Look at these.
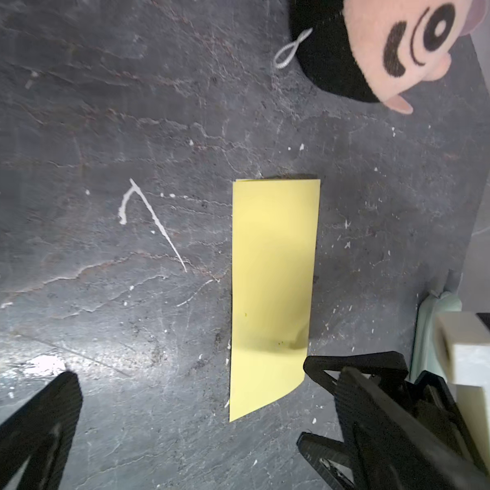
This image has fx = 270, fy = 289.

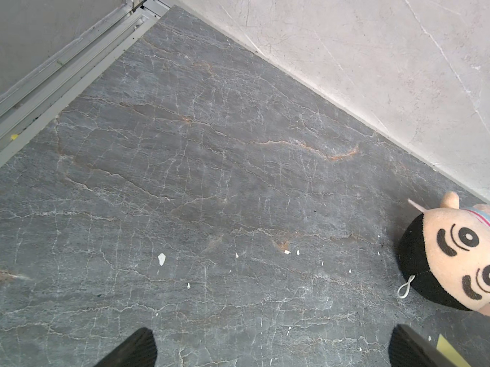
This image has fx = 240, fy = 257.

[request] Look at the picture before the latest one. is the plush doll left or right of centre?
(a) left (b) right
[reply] (b) right
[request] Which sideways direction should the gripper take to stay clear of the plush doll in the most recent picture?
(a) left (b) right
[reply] (a) left
